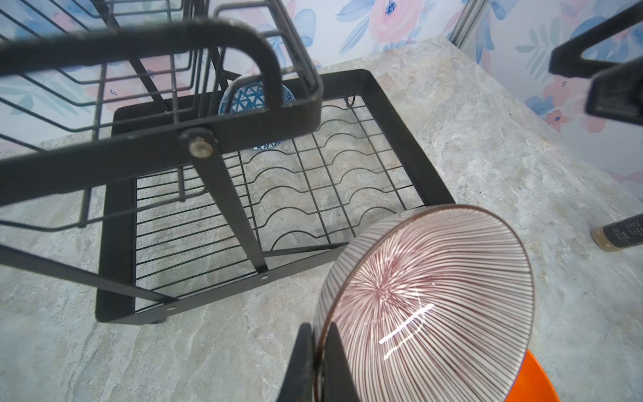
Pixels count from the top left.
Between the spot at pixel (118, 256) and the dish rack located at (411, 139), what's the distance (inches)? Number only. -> 15.8
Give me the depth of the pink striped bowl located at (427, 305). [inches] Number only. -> 5.4
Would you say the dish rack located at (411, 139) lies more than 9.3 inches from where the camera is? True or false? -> True
